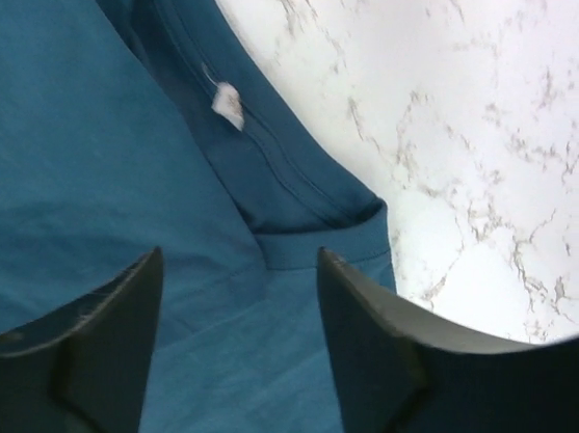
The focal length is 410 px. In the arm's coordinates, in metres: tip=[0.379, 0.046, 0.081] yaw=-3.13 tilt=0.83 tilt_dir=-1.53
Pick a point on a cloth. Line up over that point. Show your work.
Cloth: pixel (74, 151)
Where the gripper would land: (243, 239)
Offset right in the image ≈ -0.080 m
Offset up in the image ≈ 0.044 m
Image right, in the arm's axes = (cos(yaw), sin(yaw)) = (cos(-3.13), sin(-3.13)) = (-1.000, -0.012)
Image up, in the arm's axes = (-sin(yaw), cos(yaw)) = (0.012, -1.000)
Move = offset right * image right + offset up * image up = -0.080 * (-1.000, -0.012) + 0.044 * (0.012, -1.000) = (0.081, -0.043) m
Goal = tip + move = (0.379, 0.046) + (0.081, -0.043) = (0.460, 0.003) m
Length of the move = sqrt(0.081^2 + (-0.043)^2) = 0.092 m
Already lined up (within 0.02 m)? 0.092 >= 0.02, so no
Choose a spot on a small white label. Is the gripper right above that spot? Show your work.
Small white label: pixel (227, 104)
Where the gripper would land: (243, 239)
Offset right in the image ≈ -0.007 m
Offset up in the image ≈ 0.067 m
Image right, in the arm's axes = (cos(yaw), sin(yaw)) = (cos(-3.13), sin(-3.13)) = (-1.000, -0.012)
Image up, in the arm's axes = (-sin(yaw), cos(yaw)) = (0.012, -1.000)
Move = offset right * image right + offset up * image up = -0.007 * (-1.000, -0.012) + 0.067 * (0.012, -1.000) = (0.008, -0.067) m
Goal = tip + move = (0.379, 0.046) + (0.008, -0.067) = (0.387, -0.021) m
Length of the move = sqrt(0.008^2 + (-0.067)^2) = 0.067 m
Lined up (within 0.02 m)? 0.067 >= 0.02, so no
